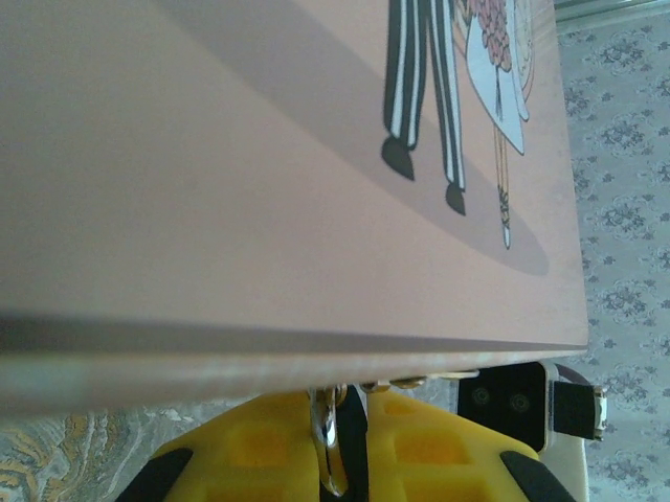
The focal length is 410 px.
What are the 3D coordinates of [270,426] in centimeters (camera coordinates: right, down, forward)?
(-1.1, 3.0, 7.1)

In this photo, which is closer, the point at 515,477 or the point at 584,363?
the point at 515,477

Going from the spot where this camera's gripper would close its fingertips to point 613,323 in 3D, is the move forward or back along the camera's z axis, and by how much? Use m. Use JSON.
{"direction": "forward", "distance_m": 0.446}

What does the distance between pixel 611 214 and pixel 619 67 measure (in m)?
0.201

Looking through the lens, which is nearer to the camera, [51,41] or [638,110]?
[51,41]

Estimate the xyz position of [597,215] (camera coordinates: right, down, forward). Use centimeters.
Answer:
(36.0, -4.8, 55.4)

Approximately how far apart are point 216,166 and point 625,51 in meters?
0.702

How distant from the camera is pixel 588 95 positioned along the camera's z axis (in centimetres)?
56.5

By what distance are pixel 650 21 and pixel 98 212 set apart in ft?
2.408

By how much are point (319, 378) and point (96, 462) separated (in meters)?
0.123

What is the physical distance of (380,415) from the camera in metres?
0.073

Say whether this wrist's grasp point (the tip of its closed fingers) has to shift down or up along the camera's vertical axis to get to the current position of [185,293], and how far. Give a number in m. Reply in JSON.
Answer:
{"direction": "up", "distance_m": 0.031}

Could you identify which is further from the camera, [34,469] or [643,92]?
[643,92]

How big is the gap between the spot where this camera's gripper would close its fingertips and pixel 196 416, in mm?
100

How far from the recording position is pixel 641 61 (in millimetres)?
541

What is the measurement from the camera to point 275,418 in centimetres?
7.2

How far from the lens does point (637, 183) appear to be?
1.759ft

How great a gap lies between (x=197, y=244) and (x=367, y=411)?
0.167 feet

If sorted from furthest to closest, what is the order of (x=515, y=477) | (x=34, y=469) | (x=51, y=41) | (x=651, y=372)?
(x=651, y=372) → (x=34, y=469) → (x=515, y=477) → (x=51, y=41)

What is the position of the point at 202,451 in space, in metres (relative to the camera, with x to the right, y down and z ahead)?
(-0.020, 0.031, 0.062)

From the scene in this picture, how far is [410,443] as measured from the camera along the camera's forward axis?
0.069 meters

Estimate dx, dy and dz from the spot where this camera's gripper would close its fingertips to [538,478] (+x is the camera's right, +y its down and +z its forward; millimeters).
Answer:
(26, -4, -38)

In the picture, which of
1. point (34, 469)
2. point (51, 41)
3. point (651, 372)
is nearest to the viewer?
point (51, 41)

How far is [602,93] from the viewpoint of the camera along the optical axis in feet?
1.833

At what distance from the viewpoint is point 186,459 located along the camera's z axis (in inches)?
2.37

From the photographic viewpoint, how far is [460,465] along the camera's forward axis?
59mm
